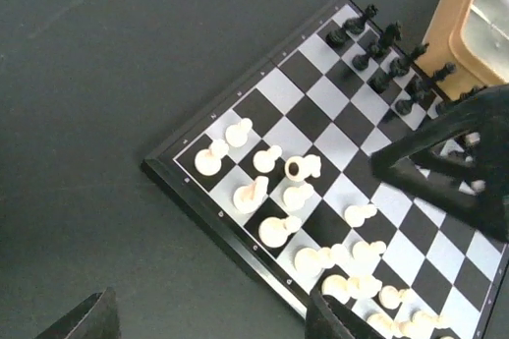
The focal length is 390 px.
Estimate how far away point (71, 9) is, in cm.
28.7
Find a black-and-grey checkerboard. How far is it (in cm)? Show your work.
Position in the image: (310, 104)
Opposite edges: (241, 78), (486, 323)
Apparent size = √((486 − 241)² + (323 − 78)²) = 346 px
Actual size ≈ 27.2 cm
Distance = focal length × actual size / apparent size = 390 × 27.2 / 346 = 30.7 cm
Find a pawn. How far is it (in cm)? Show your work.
Position in the image: (208, 158)
Opposite edges: (197, 170), (228, 147)
Apparent size = √((228 − 197)² + (170 − 147)²) = 39 px
Actual size ≈ 2.7 cm
Distance = focal length × actual size / apparent size = 390 × 2.7 / 39 = 27.0 cm
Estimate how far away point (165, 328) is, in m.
0.23
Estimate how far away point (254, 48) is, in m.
0.34
